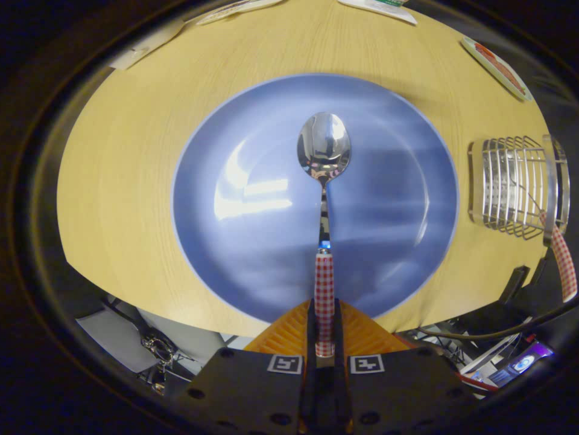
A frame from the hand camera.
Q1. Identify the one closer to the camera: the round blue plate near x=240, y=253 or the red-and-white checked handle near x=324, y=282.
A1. the red-and-white checked handle

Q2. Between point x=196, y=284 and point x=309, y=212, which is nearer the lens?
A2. point x=309, y=212

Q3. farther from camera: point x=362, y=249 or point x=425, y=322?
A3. point x=425, y=322

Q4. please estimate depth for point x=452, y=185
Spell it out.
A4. eleven centimetres

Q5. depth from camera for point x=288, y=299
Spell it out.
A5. fifteen centimetres

